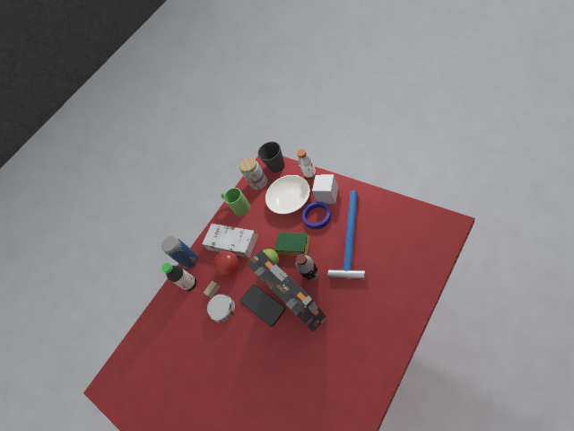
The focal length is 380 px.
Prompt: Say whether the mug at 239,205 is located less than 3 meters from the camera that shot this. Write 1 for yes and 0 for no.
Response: 1

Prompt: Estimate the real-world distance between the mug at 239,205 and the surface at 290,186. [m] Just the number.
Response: 0.20

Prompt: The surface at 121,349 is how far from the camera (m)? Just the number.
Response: 1.28

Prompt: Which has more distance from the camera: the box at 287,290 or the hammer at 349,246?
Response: hammer

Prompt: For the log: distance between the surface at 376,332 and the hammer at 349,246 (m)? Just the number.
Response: 0.27

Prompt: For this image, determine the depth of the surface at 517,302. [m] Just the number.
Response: 1.68

